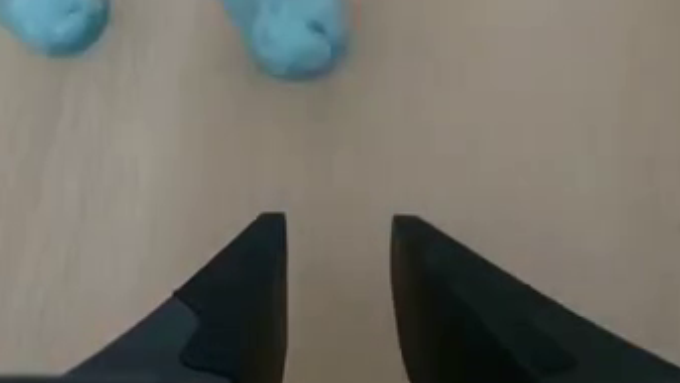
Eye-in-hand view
<question>Give me the range from the camera to the point at column 432, row 13. In cm, please.</question>
<answer>13.4 cm</answer>
<question>Tell me if the point at column 515, row 367 is nearer to the camera than 2.9 cm. Answer yes or no.</question>
<answer>no</answer>
<question>the depth at the point at column 507, row 184, in cm?</question>
<answer>12.6 cm</answer>
<question>Estimate the distance that separates the point at column 495, row 164 and the point at column 438, row 41. In cm, please.</question>
<answer>2.7 cm</answer>
<question>Estimate the distance between the camera and the point at column 83, row 277. In cm, please.</question>
<answer>12.8 cm</answer>
<question>What's the depth to the point at column 438, row 41, in cm?</question>
<answer>13.3 cm</answer>
